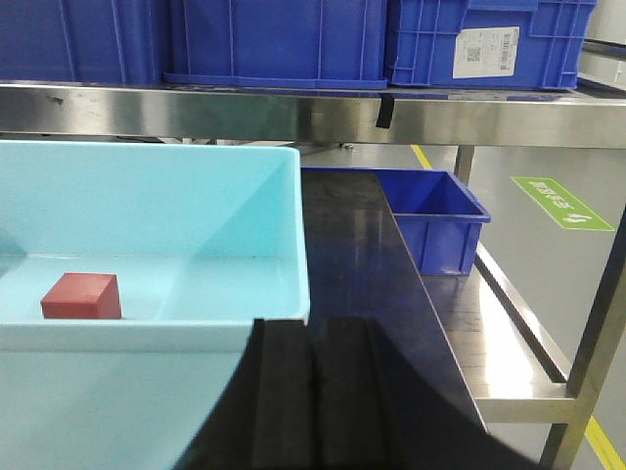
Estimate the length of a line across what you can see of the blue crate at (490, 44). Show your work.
True span ≈ 31.1 cm
Edges: (387, 44), (581, 44)
Span in pixels = 581 - 387 = 194 px
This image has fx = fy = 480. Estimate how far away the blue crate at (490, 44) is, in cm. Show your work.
Distance from the camera = focal length · true span / span in pixels = 480 · 31.1 / 194 = 76.9 cm
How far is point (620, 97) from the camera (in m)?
0.727
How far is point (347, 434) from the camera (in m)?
0.076
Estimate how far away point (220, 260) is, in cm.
41.3
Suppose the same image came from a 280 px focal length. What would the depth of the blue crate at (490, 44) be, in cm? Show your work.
Distance from the camera = focal length · true span / span in pixels = 280 · 31.1 / 194 = 44.9 cm
